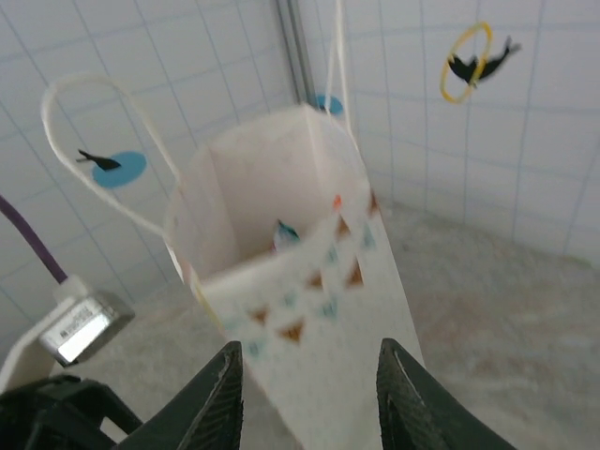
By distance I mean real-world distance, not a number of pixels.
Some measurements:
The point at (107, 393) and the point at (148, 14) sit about 52.0 centimeters from each other.
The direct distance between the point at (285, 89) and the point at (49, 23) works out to 38.9 centimeters.
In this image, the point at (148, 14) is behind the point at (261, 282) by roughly 35.9 centimeters.
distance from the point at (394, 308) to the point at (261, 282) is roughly 9.2 centimeters
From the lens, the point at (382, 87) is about 60.3 centimeters away.
